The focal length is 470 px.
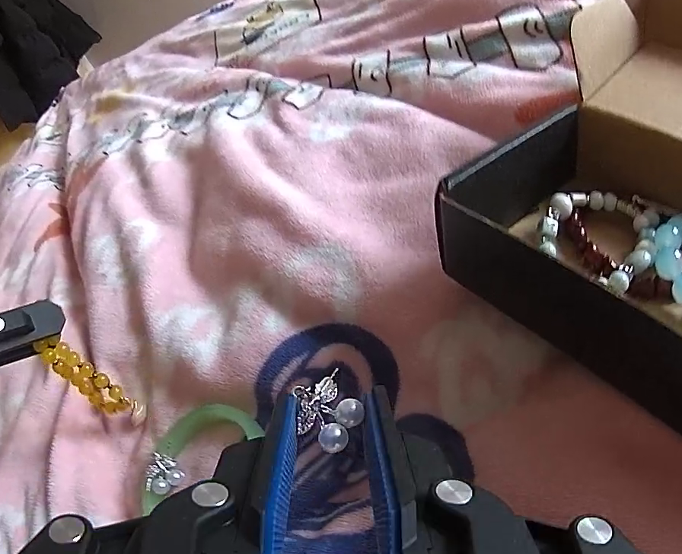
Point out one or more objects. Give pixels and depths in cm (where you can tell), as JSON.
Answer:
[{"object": "open black box", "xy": [610, 309], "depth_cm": 11.3}, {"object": "rumpled pink printed blanket", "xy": [244, 210], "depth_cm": 26.9}, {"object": "green bangle", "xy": [202, 421]}]

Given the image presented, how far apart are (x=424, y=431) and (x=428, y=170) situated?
13.9 cm

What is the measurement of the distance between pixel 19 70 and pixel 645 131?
193.6cm

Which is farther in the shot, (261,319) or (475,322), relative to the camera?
(261,319)

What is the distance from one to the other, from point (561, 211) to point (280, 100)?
254mm

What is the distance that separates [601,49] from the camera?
0.618 feet

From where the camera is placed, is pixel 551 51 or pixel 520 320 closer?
pixel 520 320

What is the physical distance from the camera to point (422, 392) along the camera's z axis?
6.82 inches

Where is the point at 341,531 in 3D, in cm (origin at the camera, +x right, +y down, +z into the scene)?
(0.1, 9.1, 14.9)

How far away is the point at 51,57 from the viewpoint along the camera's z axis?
1.43 meters

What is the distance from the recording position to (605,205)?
181mm

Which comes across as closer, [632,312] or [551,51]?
[632,312]

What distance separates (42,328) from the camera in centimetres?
18.8

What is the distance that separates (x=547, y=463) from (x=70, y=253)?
16.77 inches

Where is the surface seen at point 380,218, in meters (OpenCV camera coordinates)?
(0.020, -0.029, 0.235)

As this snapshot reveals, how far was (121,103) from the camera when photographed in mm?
602

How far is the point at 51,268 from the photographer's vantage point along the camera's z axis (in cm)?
38.0

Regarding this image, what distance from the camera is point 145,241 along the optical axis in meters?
0.30
